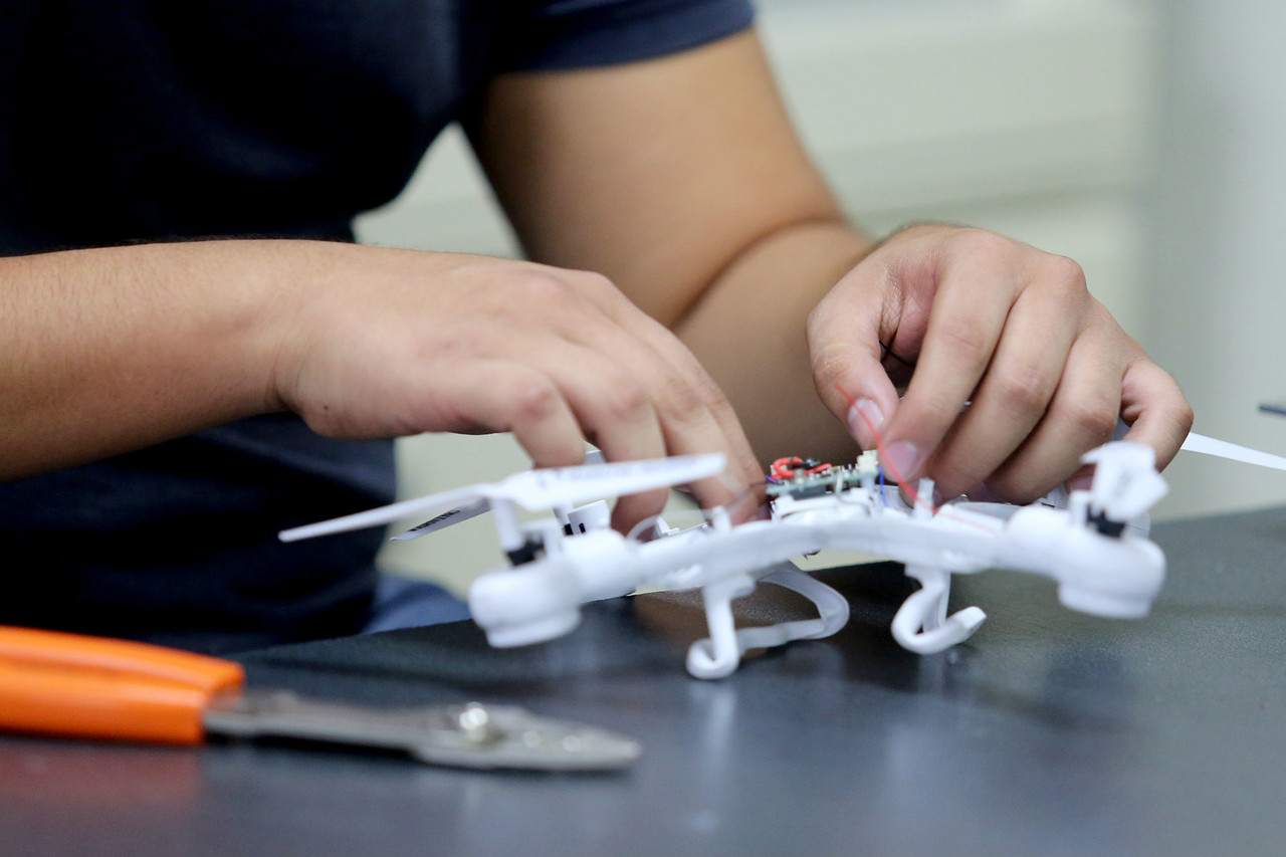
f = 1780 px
**Question:** distance from camera to the spot at pixel (724, 666), in cm? Answer in JSON.
**Answer:** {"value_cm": 50.4}

**Question:** the depth at the drone landing gear @ (764, 637), in cm? Answer in JSON.
**Answer:** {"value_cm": 52.6}

**Question:** Hey, which is nearer the camera, the spot at pixel (83, 591) or the spot at pixel (873, 727)? Answer in JSON.
**Answer:** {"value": "spot at pixel (873, 727)"}

**Question:** The drone propeller @ (530, 491) — depth, in cm? Answer in JSON.
**Answer:** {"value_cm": 47.6}

**Question:** camera to the spot at pixel (878, 305) distance pls
I need it in cm. Answer in JSON.
**Answer:** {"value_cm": 59.9}

**Question:** Between the drone propeller @ (530, 491) and the spot at pixel (873, 727), what's the distance, in cm? Answer in JSON.
**Answer:** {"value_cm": 11.2}

